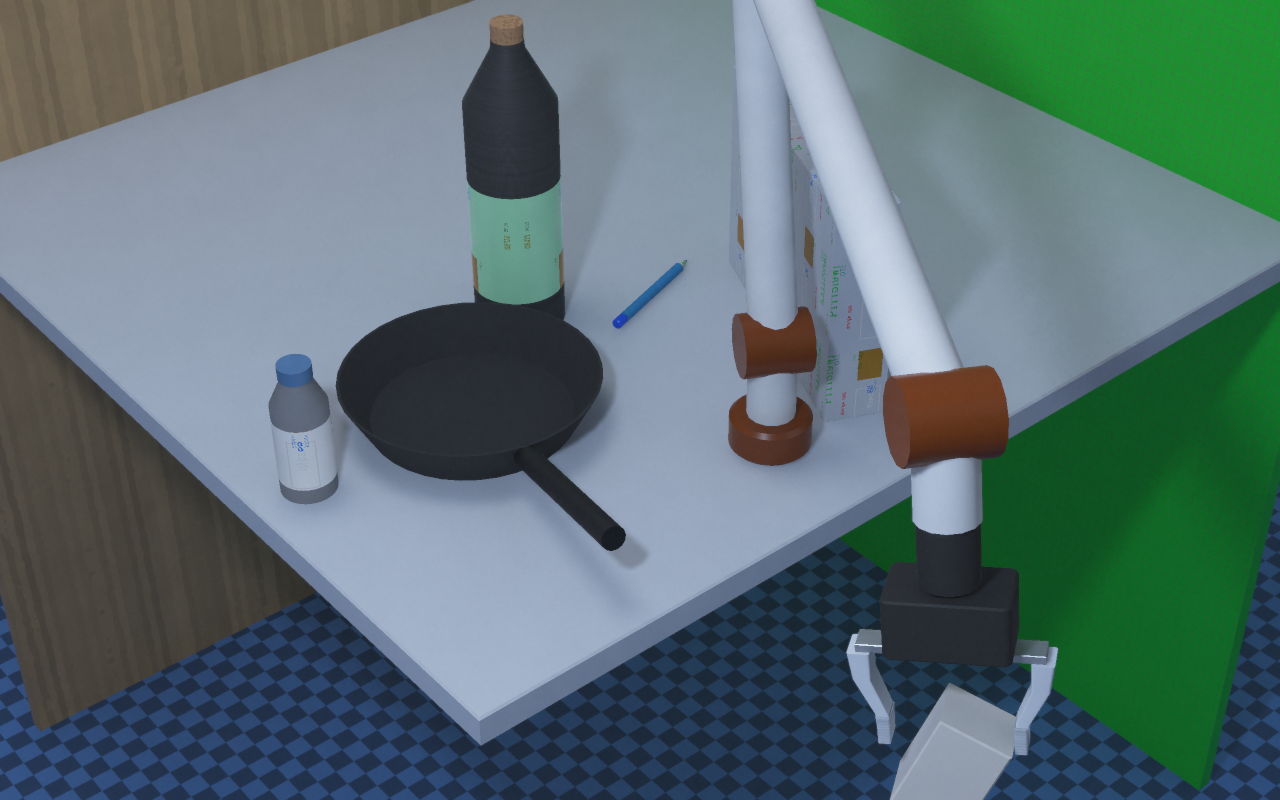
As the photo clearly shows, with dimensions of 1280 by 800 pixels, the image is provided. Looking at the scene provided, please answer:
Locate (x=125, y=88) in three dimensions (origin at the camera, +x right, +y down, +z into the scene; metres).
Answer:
(-0.585, -0.354, 2.259)

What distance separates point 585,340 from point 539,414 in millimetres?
83

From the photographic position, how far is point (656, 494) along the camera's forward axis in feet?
5.63

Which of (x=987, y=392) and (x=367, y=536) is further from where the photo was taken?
(x=367, y=536)

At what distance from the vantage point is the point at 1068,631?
2602mm

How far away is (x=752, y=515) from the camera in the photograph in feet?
5.55

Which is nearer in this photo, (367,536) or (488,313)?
(367,536)

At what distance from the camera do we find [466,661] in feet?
5.08

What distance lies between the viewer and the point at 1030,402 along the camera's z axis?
182.4cm

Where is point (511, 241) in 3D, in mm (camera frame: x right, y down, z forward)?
(-119, -147, 1846)

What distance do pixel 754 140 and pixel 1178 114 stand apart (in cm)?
69.6

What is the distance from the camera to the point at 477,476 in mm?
1727

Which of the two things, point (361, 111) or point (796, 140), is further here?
point (361, 111)

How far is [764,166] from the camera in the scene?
164.2 cm

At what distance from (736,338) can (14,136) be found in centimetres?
94.3

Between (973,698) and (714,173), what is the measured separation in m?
0.97

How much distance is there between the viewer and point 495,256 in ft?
6.10

